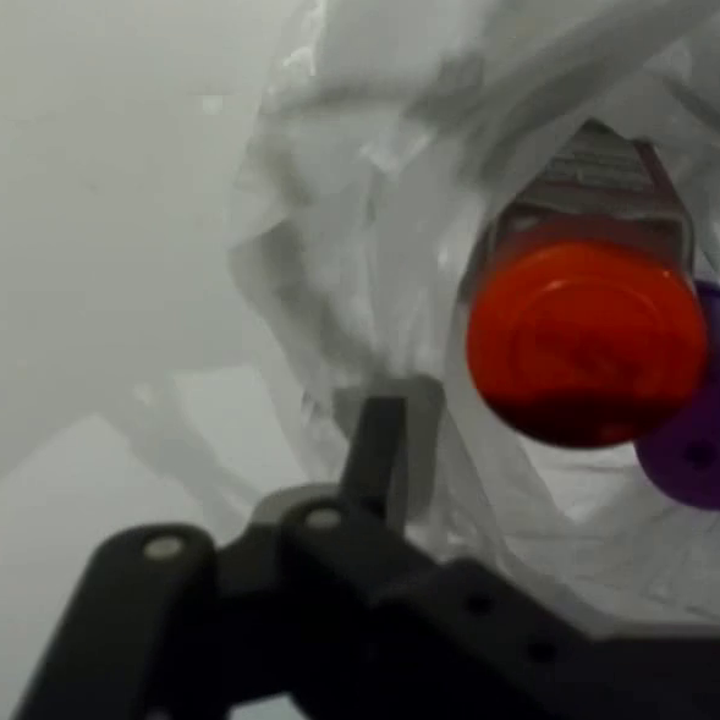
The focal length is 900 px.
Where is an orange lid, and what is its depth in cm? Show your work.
Pixel: (588, 323)
Edge pixels: (467, 343), (705, 343)
Size in the image = 705 - 467 = 238 px
Physical size ≈ 4.4 cm
Depth = focal length * physical size / size in the image = 900 * 4.4 / 238 = 16.6 cm
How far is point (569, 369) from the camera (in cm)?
16.6
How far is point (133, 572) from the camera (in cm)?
10.2
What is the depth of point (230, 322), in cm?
28.8
